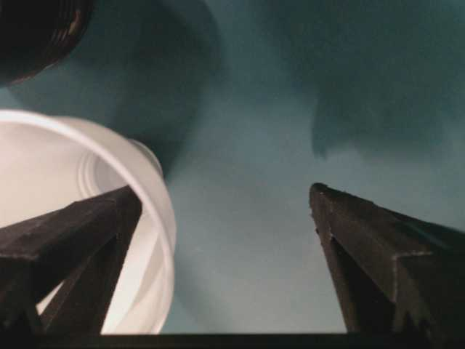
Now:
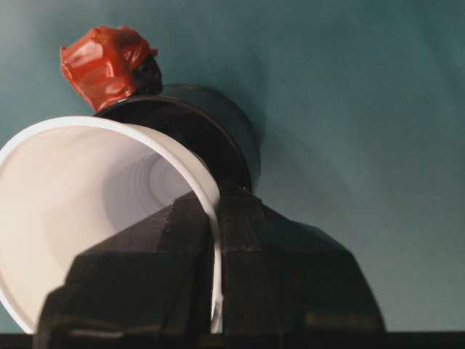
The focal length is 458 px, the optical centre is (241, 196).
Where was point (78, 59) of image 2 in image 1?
out of view
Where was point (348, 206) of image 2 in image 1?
[221, 40]
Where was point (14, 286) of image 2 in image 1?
out of view
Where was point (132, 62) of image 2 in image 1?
out of view
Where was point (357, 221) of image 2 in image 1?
[236, 59]
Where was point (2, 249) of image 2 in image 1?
out of view
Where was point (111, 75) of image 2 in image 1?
out of view
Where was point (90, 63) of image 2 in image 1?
out of view
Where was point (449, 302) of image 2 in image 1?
[373, 165]
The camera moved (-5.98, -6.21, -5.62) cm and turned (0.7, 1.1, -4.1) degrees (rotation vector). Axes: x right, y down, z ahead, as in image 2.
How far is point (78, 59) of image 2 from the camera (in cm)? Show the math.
Match in image 1: out of view, so can't triangulate
Depth by eye ≈ 15.4 cm
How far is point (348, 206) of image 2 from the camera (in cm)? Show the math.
Match in image 1: (221, 40)
Lens distortion: small
Without the rotation = (221, 40) rotated by (-0.7, -1.1, 4.1) degrees = (223, 45)
Shift in y = 45 - 206 = -161 px
Pixels from centre = 45 - 196 = -151 px
Depth = (focal length · move down - pixels from centre · move ahead) / shift = (458 · (-6.21) - (-151) · (-5.62)) / (-161) = (-2844.18 - 848.62) / (-161) = -3692.8 / (-161) = 22.9 cm
